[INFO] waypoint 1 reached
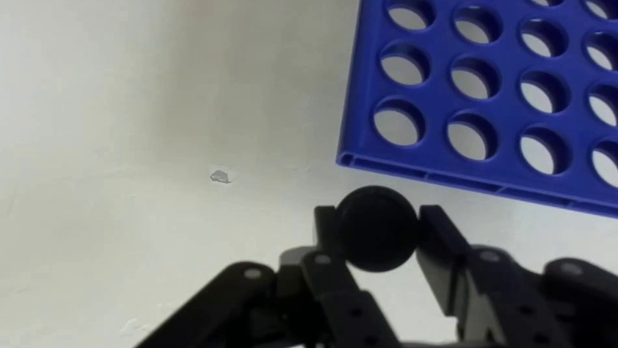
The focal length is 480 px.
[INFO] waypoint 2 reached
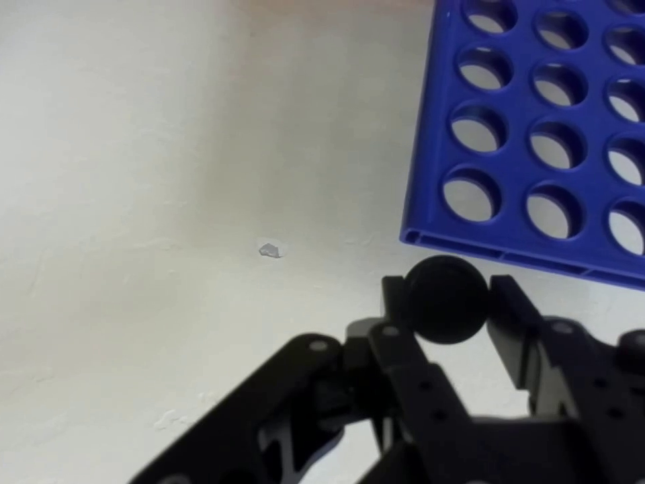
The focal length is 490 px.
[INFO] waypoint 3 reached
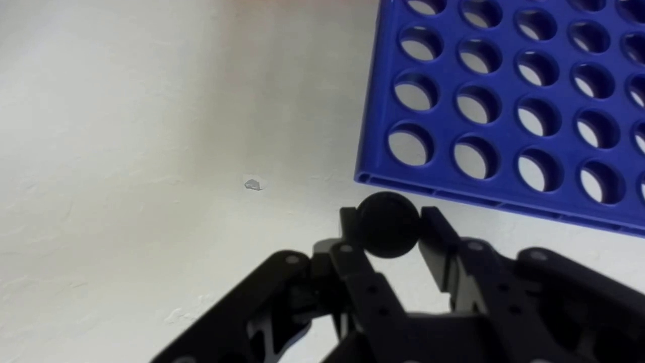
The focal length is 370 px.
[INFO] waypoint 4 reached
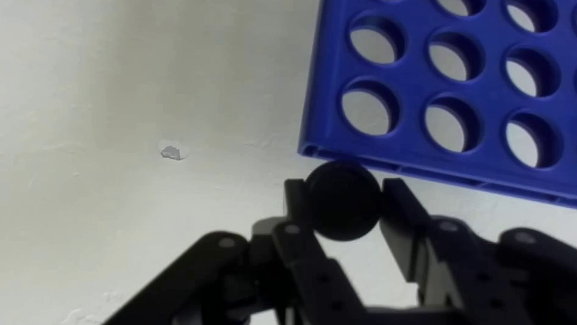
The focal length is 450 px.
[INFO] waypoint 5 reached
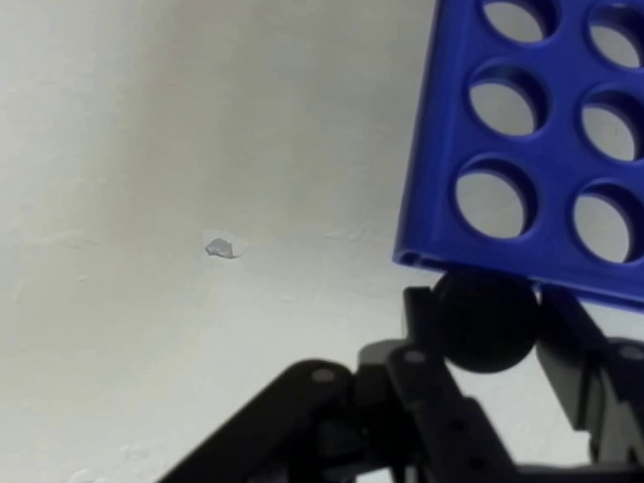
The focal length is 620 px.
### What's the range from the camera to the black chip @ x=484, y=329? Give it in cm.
around 16.4 cm

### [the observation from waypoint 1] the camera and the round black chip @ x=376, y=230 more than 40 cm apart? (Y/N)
N

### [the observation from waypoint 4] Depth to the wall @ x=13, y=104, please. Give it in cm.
around 27.5 cm

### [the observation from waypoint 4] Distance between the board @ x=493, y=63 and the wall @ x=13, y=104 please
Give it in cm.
around 27.4 cm

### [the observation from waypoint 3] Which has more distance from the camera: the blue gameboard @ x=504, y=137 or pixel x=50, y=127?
pixel x=50, y=127

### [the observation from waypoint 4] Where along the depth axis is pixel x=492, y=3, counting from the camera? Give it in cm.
around 20.0 cm

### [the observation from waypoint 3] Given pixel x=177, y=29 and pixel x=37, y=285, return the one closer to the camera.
pixel x=37, y=285

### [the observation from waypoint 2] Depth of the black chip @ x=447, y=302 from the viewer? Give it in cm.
around 16.6 cm

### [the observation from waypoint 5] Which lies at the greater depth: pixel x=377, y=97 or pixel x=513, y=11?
pixel x=377, y=97

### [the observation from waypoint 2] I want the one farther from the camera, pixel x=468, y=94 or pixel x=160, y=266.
pixel x=160, y=266

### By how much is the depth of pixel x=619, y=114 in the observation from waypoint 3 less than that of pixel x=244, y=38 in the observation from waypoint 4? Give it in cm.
11.2 cm

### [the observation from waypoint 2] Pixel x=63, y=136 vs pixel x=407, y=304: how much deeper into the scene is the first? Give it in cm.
around 17.8 cm

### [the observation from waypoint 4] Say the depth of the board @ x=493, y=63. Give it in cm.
around 19.4 cm

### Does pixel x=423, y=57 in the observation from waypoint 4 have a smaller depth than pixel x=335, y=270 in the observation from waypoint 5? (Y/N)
Y

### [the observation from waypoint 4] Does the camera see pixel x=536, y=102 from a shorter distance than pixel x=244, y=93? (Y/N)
Y

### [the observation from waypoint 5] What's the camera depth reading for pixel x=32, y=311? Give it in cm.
around 28.1 cm

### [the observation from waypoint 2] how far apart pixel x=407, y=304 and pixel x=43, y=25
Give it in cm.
around 33.4 cm

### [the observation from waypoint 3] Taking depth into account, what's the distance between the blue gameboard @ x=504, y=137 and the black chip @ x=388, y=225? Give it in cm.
around 8.4 cm

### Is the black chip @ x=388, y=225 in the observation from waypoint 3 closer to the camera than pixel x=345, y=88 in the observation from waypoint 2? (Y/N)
Y

